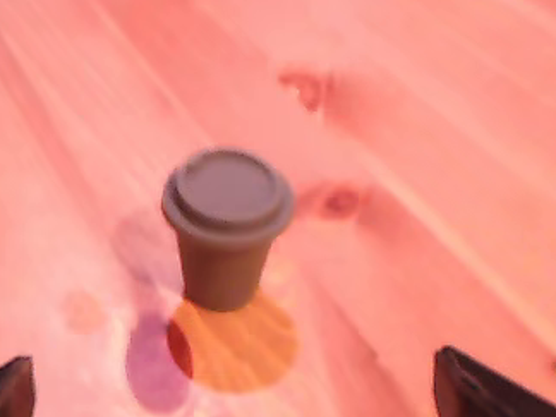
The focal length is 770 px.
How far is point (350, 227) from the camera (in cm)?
26.1
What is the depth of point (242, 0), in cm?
37.2
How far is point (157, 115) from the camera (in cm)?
30.2
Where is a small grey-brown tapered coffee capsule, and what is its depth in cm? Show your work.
Pixel: (229, 227)
Endpoints: (161, 199), (268, 250)
Apparent size = sqrt((268 - 161)^2 + (250 - 199)^2) = 119 px
Physical size ≈ 3.2 cm
Distance = focal length * physical size / apparent size = 770 * 3.2 / 119 = 20.7 cm
